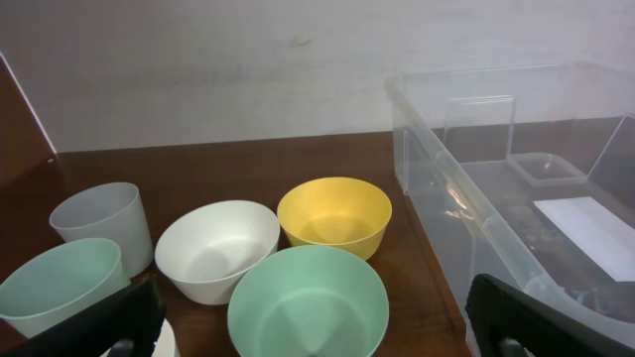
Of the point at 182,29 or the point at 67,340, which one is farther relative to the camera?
the point at 182,29

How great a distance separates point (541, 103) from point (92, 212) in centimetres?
58.0

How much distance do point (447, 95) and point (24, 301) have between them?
0.492 m

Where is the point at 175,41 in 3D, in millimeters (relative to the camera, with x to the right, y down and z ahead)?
(-240, -231, 535)

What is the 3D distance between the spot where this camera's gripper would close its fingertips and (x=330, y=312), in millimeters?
200

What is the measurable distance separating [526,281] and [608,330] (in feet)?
0.111

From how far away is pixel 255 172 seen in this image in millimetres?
517

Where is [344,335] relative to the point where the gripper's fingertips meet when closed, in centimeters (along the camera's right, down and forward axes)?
(2.2, 9.2, 16.3)

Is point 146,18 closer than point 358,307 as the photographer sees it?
No

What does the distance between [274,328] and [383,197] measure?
170 millimetres

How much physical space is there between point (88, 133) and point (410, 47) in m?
0.621

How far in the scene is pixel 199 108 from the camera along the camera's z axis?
0.595 metres

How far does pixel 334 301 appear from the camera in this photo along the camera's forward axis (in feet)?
0.936

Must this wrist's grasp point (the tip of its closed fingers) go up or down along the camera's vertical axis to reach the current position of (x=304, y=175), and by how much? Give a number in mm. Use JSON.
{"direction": "up", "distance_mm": 40}

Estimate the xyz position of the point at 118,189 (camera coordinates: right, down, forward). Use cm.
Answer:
(-21.3, 1.1, 34.1)

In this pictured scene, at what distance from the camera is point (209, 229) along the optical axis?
1.176ft

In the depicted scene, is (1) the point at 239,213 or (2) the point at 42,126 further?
(2) the point at 42,126

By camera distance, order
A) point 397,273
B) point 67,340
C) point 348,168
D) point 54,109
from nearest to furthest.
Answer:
1. point 67,340
2. point 397,273
3. point 348,168
4. point 54,109

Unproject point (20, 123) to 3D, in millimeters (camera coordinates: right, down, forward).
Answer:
(-534, -100, 570)

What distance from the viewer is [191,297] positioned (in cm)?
28.7

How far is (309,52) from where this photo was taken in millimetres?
547

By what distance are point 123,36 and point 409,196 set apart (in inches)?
20.72

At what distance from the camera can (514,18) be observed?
520 millimetres

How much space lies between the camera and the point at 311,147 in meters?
0.580

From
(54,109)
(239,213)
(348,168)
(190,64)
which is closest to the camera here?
(239,213)

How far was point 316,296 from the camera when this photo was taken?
0.958ft

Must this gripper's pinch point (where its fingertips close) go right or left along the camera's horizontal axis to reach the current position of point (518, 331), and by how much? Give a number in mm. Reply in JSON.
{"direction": "right", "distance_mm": 47}
